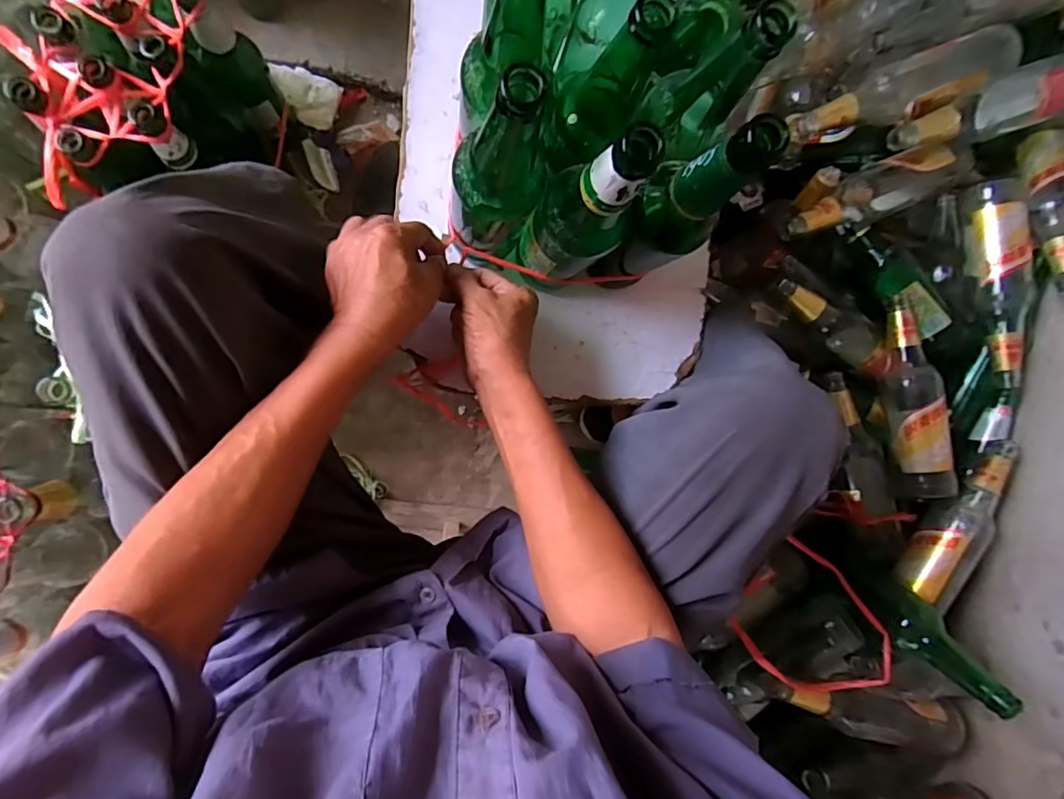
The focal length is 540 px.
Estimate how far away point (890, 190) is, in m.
0.651
